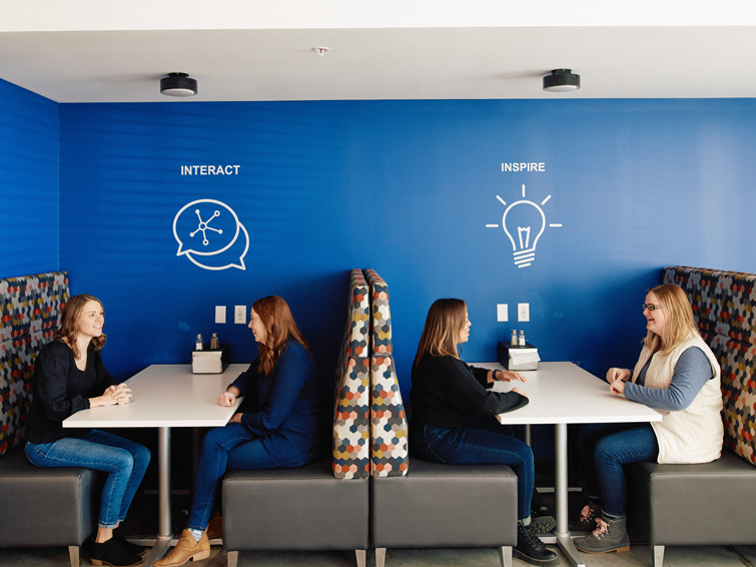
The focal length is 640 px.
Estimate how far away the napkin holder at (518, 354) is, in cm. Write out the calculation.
Endpoints: (497, 355), (539, 357)
Real size ≈ 23.3 cm
Apparent size = √((539 - 497)² + (357 - 355)²) = 42 px
Distance from the camera = focal length · real size / apparent size = 640 · 23.3 / 42 = 355.0 cm
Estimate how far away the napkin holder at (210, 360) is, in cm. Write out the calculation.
Endpoints: (192, 358), (230, 358)
Real size ≈ 20.4 cm
Apparent size = 230 - 192 = 38 px
Distance from the camera = focal length · real size / apparent size = 640 · 20.4 / 38 = 343.6 cm
